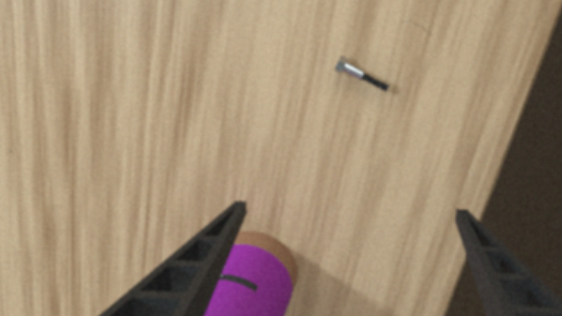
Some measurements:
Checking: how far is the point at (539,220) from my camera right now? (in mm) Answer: 522 mm.
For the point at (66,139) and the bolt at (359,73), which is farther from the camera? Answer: The point at (66,139).
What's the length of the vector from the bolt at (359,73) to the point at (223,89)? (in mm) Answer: 77 mm.
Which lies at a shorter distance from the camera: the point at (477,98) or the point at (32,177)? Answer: The point at (477,98).
